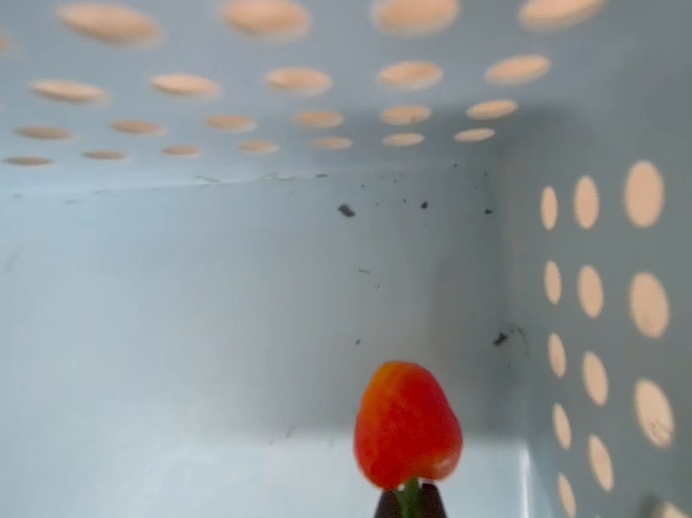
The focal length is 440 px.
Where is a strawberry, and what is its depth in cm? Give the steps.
Location: (411, 457)
Edge pixels: (355, 433), (453, 413)
Span in the image = sqrt((453 - 355)^2 + (433 - 413)^2) = 100 px
Physical span ≈ 2.2 cm
Depth = focal length * physical span / span in the image = 440 * 2.2 / 100 = 9.7 cm
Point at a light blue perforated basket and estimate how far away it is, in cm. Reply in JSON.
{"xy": [16, 311], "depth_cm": 11.1}
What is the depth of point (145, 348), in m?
0.114
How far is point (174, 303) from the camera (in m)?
0.113
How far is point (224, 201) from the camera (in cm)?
11.2
